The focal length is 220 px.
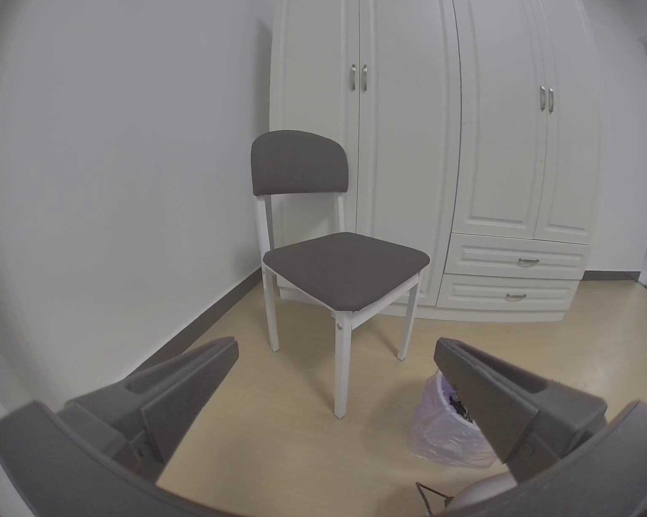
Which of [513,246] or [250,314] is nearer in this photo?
[513,246]

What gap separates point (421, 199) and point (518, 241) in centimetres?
48.4

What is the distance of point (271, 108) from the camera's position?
81.2 centimetres

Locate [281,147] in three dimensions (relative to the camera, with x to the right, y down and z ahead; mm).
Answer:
(-129, -335, 605)

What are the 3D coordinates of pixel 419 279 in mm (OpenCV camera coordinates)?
(300, 70, 651)

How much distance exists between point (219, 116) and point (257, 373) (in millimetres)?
1085

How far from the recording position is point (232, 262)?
109.8 cm

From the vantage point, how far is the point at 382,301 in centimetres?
51.1

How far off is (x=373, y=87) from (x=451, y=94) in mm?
307

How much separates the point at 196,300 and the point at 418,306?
1010 millimetres

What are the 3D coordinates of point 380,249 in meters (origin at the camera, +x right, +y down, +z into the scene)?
(0.175, -0.026, 0.662)

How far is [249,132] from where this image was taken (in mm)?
1062

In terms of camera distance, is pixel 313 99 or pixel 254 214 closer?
pixel 313 99

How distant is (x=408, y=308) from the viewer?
0.698 meters

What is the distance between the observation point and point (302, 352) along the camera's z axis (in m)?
0.846

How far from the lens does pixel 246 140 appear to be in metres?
1.047

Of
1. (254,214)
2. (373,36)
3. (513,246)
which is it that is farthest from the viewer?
(254,214)

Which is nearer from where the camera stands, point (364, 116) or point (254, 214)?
point (364, 116)

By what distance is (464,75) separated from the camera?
55.5 centimetres

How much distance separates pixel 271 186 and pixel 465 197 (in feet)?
2.397

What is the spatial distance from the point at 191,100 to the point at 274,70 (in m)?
0.380

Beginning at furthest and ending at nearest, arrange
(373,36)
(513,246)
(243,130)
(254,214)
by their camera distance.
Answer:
(254,214), (243,130), (513,246), (373,36)

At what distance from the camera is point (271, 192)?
63.1 centimetres
